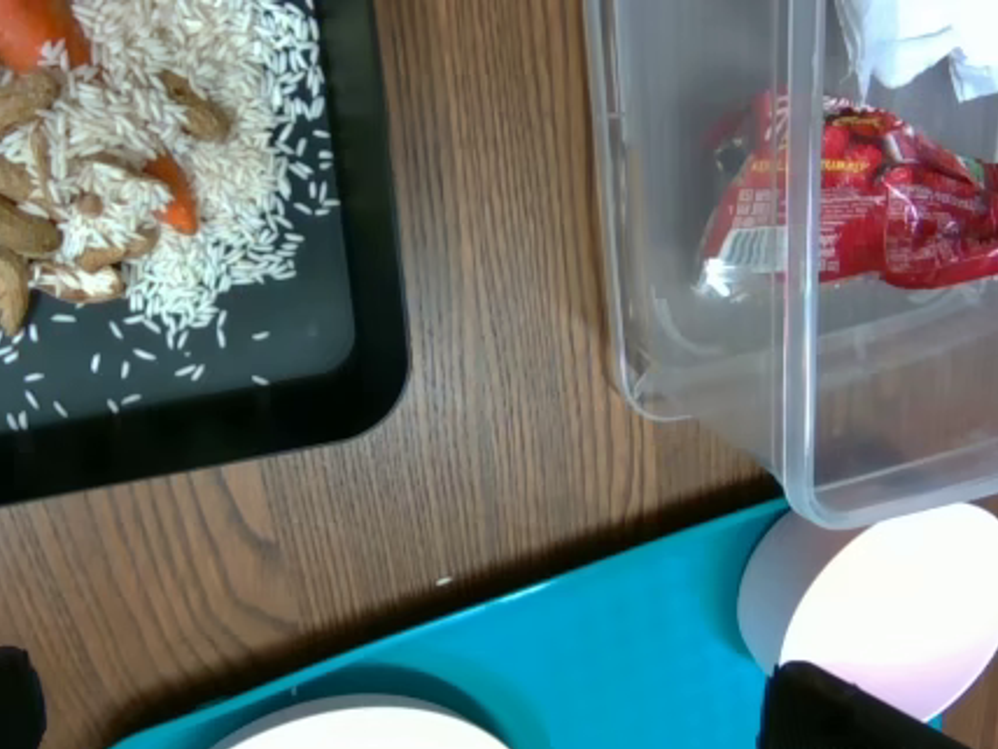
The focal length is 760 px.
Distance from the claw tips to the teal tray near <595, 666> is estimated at 277 millimetres.
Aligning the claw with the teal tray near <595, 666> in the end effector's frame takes 88 millimetres right and 180 millimetres down.
